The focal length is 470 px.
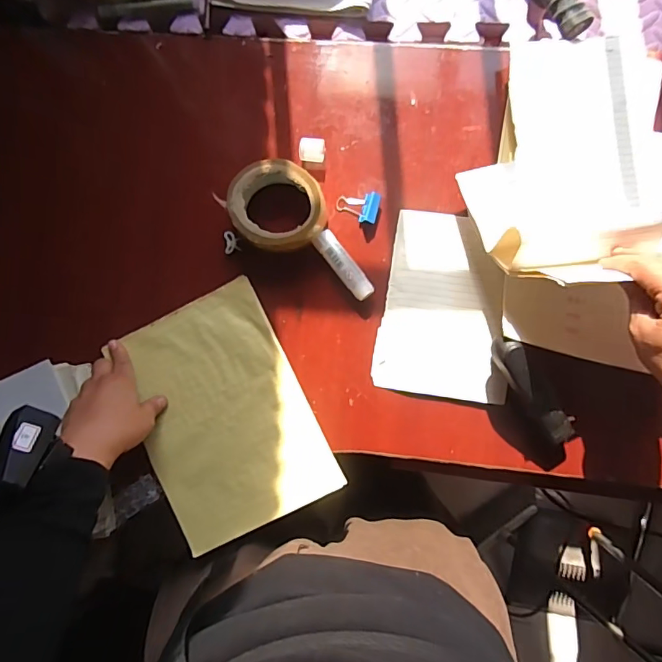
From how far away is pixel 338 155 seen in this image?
21.24 inches

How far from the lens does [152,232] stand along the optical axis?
583 mm

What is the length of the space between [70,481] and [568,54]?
0.634 metres

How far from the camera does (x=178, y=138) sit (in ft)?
1.885

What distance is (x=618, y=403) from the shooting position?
0.514 m

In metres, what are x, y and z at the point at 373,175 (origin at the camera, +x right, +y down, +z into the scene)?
(0.048, -0.176, 0.535)

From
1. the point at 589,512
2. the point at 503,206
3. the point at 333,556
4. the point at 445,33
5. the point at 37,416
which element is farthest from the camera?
the point at 589,512

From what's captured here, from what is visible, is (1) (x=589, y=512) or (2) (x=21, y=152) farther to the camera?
(1) (x=589, y=512)

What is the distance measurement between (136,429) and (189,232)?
0.244 metres

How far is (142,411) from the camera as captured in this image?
481 mm

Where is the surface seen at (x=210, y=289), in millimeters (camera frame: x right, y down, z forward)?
(-140, -48, 549)

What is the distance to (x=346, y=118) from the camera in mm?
541

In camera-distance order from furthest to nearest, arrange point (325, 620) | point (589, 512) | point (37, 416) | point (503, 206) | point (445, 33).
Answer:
point (589, 512), point (445, 33), point (503, 206), point (37, 416), point (325, 620)

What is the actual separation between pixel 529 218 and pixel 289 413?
32.3cm

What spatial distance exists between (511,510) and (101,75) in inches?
47.55

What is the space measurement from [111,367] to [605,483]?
0.542 meters

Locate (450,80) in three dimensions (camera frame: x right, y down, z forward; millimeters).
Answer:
(135, -283, 534)

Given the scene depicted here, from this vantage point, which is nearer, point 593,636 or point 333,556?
point 333,556

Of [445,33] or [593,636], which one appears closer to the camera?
[445,33]

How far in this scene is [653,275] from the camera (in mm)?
372

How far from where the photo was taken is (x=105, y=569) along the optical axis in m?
1.073

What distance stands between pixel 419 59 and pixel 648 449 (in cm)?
49.3

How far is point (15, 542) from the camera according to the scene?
31.9 centimetres
